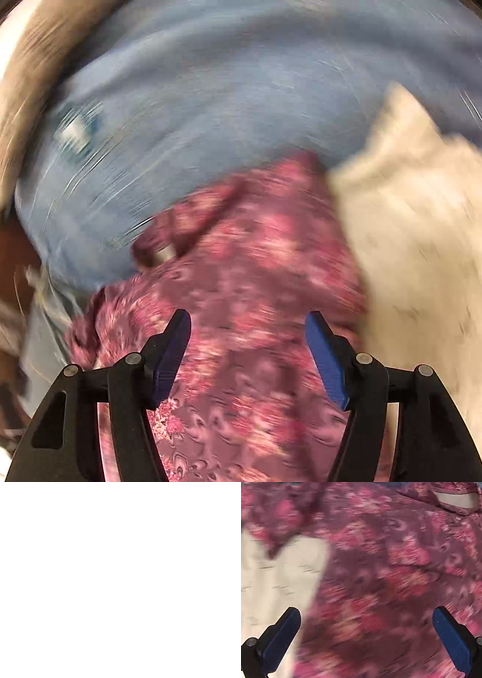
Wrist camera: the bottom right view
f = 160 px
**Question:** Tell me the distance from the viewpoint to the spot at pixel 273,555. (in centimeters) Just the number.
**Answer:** 18.6

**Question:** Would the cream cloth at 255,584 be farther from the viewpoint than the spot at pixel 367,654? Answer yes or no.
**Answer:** yes

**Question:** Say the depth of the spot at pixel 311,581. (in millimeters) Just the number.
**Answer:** 180

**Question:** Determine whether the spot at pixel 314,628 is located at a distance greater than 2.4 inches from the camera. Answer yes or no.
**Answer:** yes

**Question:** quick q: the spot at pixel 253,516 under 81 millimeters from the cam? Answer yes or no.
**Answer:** no

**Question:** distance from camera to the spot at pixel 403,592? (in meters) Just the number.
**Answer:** 0.175

